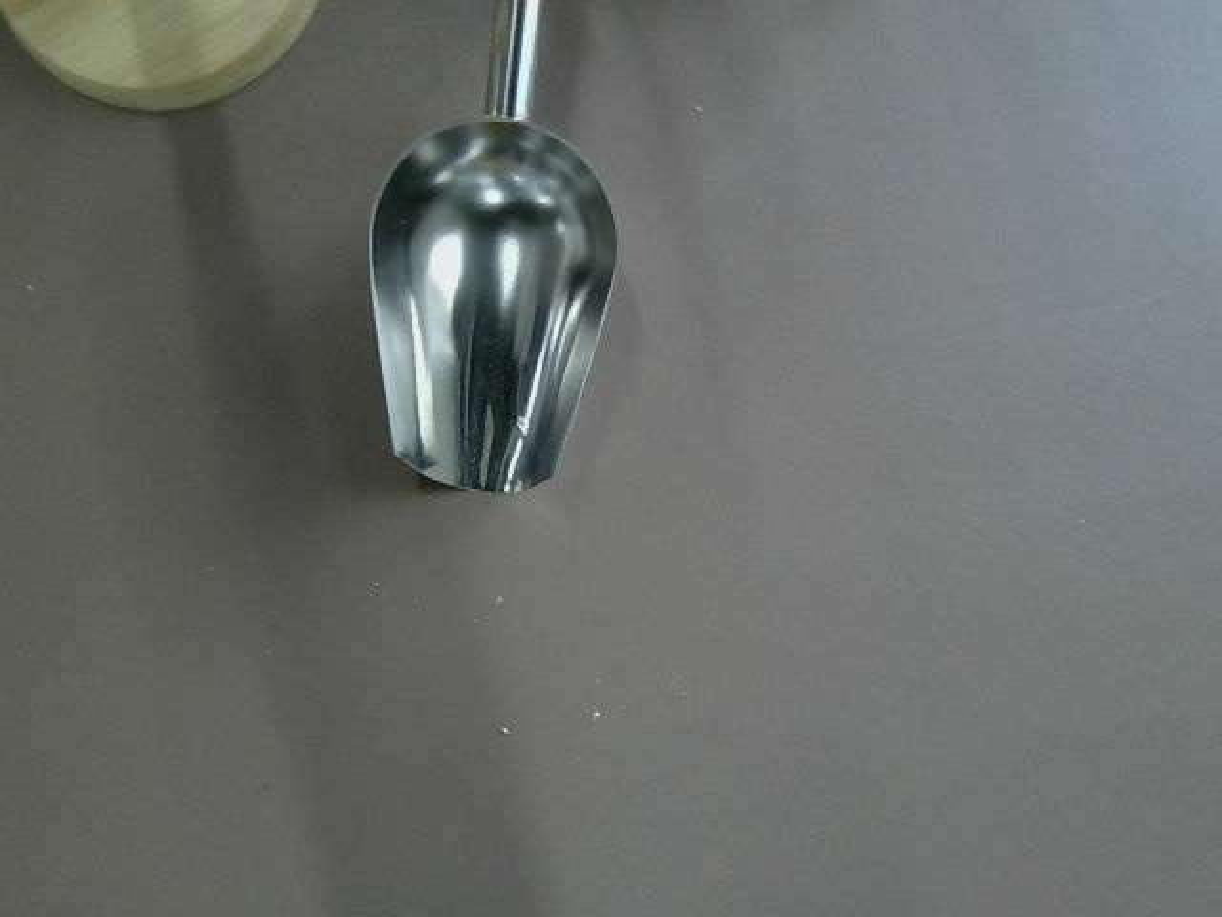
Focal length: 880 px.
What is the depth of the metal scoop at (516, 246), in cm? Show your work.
Actual size ≈ 9.7 cm
Edge pixels: (369, 246), (615, 246)
Size in pixels = 615 − 369 = 246 px
Depth = focal length × actual size ÷ size in pixels = 880 × 9.7 ÷ 246 = 34.7 cm
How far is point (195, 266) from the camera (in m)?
0.387
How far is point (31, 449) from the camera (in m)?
0.386
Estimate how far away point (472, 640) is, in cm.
38.0
